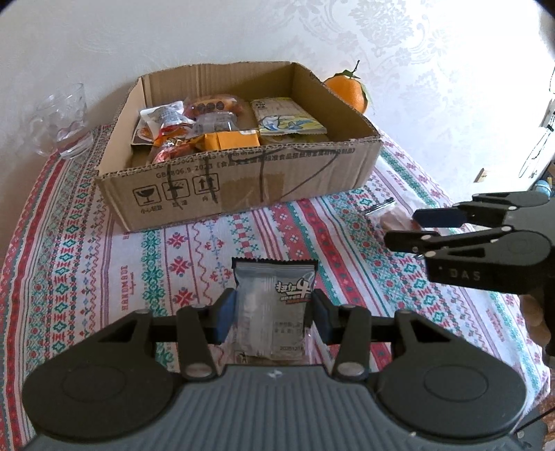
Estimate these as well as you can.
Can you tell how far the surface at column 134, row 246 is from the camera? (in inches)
8.0
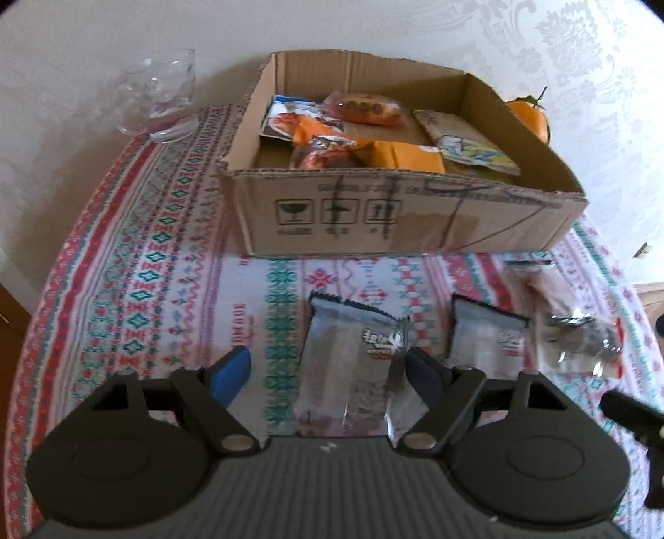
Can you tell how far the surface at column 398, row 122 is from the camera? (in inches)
11.2
